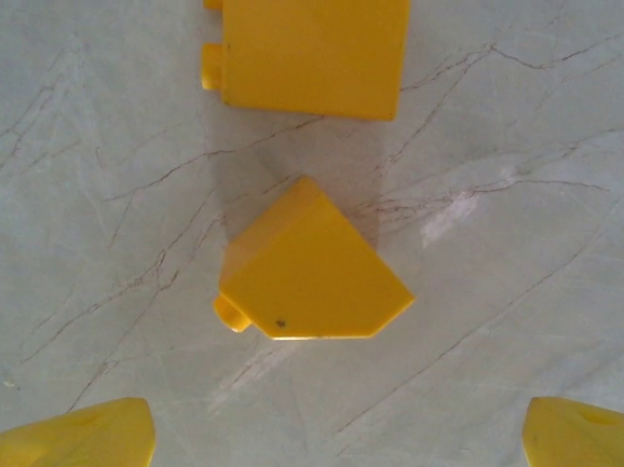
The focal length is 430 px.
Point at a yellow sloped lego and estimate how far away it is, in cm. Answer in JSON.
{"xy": [308, 270], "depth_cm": 8.6}
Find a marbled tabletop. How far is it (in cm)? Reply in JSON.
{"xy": [557, 217], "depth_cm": 12.8}
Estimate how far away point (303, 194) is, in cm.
9.4
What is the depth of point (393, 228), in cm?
12.0
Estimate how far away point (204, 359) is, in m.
0.122
